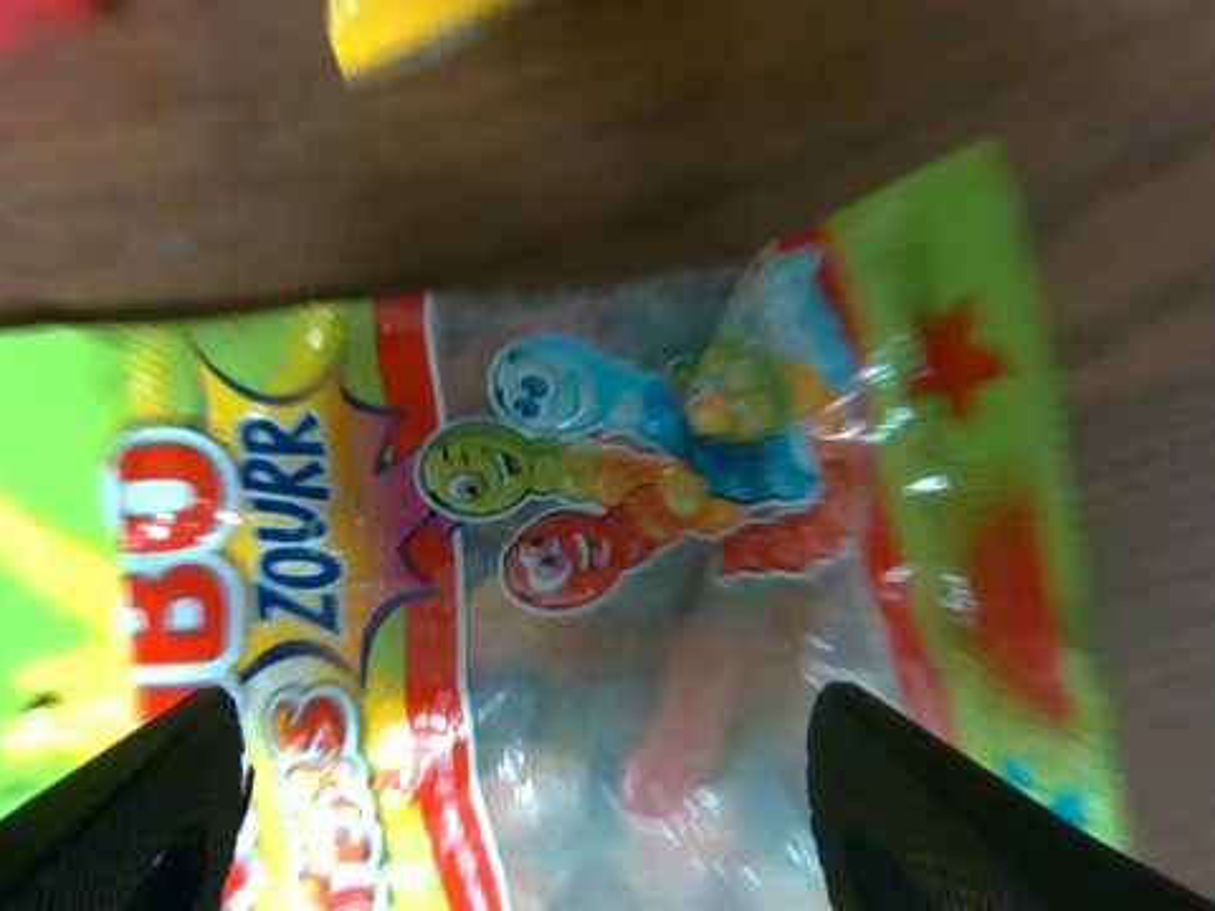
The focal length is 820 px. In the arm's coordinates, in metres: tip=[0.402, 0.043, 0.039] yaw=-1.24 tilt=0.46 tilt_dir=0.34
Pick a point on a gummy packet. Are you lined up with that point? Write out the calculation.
Gummy packet: at (517, 530)
Going straight down, the gripper lands at: (514, 686)
Offset right in the image ~ 0.001 m
Offset up in the image ~ 0.023 m
Image right, in the arm's axes = (cos(yaw), sin(yaw)) = (cos(-1.24), sin(-1.24)) = (0.325, -0.946)
Image up, in the arm's axes = (-sin(yaw), cos(yaw)) = (0.946, 0.325)
Move = offset right * image right + offset up * image up = 0.001 * (0.325, -0.946) + 0.023 * (0.946, 0.325) = (0.022, 0.007) m
New position = tip + move = (0.402, 0.043) + (0.022, 0.007) = (0.424, 0.050) m
Distance to move = sqrt(0.022**2 + 0.007**2) = 0.023 m
Lined up (within 0.02 m)? 0.023 >= 0.02, so no
